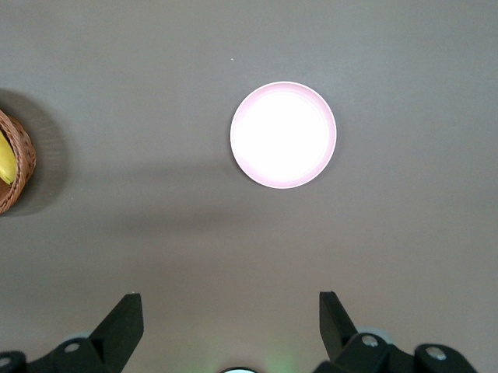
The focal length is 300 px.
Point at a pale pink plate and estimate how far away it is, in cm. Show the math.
Location: (282, 132)
Edge pixels: (283, 81), (283, 188)
Apparent span = 188 - 81 = 107 px
True span ≈ 19.8 cm
Depth = focal length · true span / apparent span = 300 · 19.8 / 107 = 55.5 cm
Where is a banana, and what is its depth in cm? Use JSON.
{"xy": [8, 158], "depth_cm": 54.2}
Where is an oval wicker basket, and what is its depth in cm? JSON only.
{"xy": [11, 127], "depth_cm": 51.6}
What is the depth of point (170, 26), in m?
0.541
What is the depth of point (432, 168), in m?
0.589
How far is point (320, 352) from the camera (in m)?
0.680
